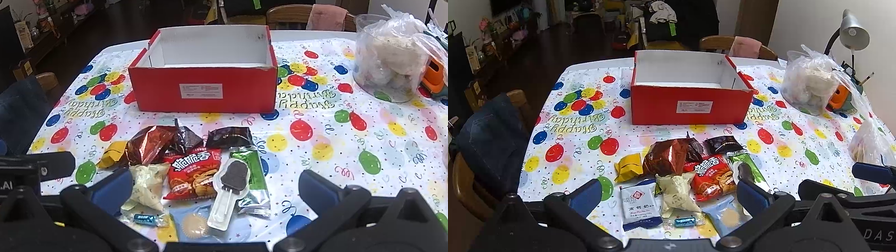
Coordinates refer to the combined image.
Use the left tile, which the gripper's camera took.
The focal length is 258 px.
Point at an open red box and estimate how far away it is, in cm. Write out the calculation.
Location: (204, 90)
Edge pixels: (128, 69), (277, 69)
Span in pixels = 277 - 128 = 149 px
Physical span ≈ 27.7 cm
Distance from the camera = focal length · physical span / span in pixels = 258 · 27.7 / 149 = 48.0 cm
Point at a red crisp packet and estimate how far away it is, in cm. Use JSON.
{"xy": [193, 175], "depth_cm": 36.4}
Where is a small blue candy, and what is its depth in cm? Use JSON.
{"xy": [145, 219], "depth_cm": 32.6}
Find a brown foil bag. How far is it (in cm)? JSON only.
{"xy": [149, 145], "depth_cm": 37.9}
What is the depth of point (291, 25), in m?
1.04
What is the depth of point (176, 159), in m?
0.39
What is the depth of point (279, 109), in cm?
51.4
